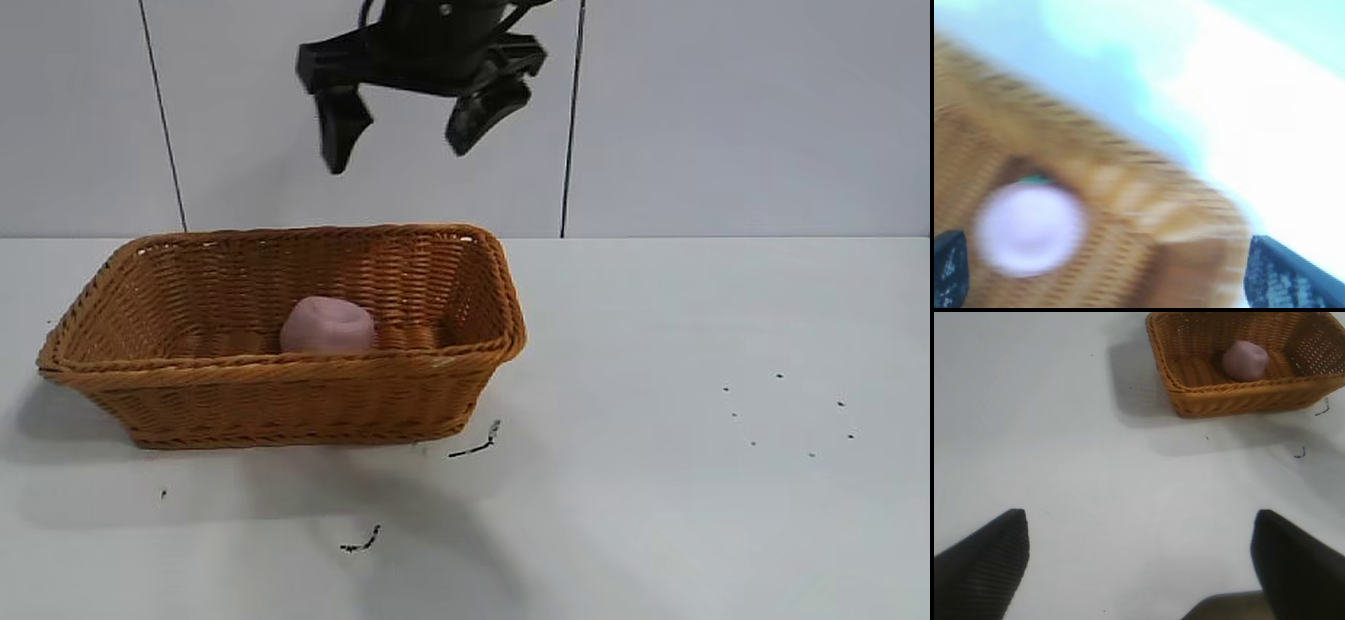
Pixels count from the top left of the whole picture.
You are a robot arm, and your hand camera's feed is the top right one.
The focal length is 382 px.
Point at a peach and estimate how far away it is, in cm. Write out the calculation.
Location: (1030, 227)
Endpoints: (996, 269), (1062, 188)
Size in pixels = sqrt((1062 - 996)**2 + (269 - 188)**2) = 104 px
Physical size ~ 6.9 cm
Distance from the camera = focal length * physical size / size in pixels = 382 * 6.9 / 104 = 25.3 cm
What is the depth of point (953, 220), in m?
0.267
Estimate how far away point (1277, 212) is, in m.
0.270
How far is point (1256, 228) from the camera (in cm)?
26.8
